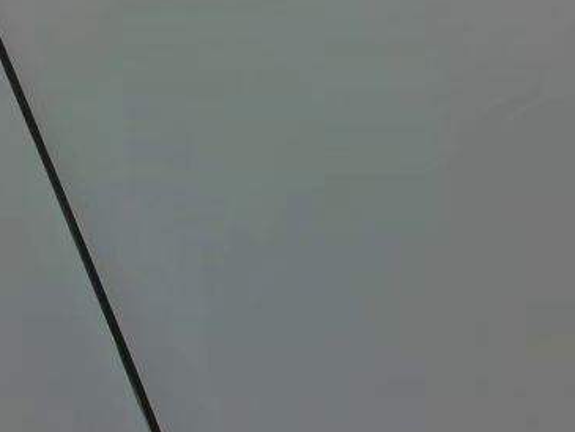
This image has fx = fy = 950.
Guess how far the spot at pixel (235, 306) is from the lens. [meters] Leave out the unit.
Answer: 0.331
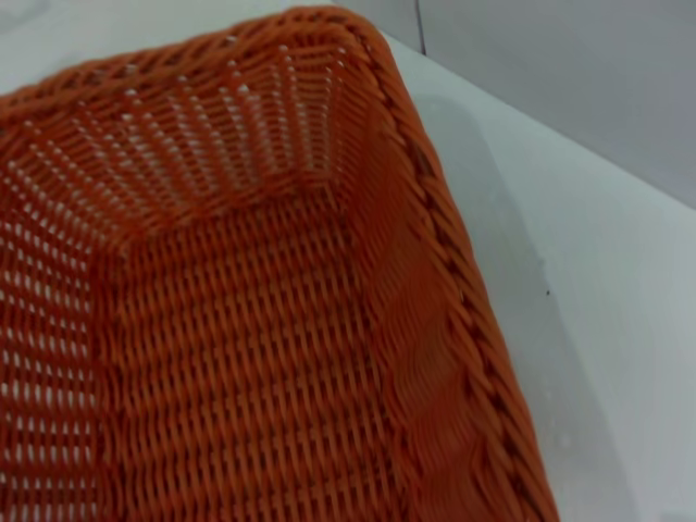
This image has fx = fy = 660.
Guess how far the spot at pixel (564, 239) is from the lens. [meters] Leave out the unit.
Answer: 0.356
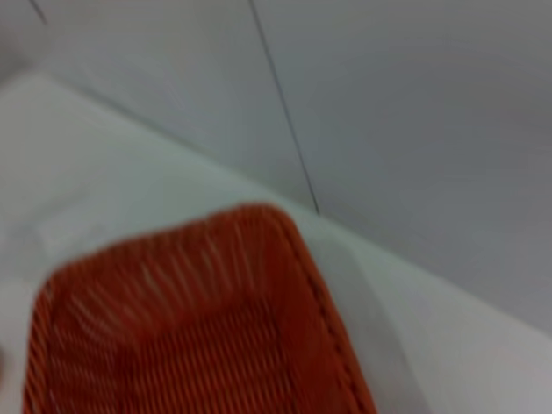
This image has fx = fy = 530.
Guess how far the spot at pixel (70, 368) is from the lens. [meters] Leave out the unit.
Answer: 0.422
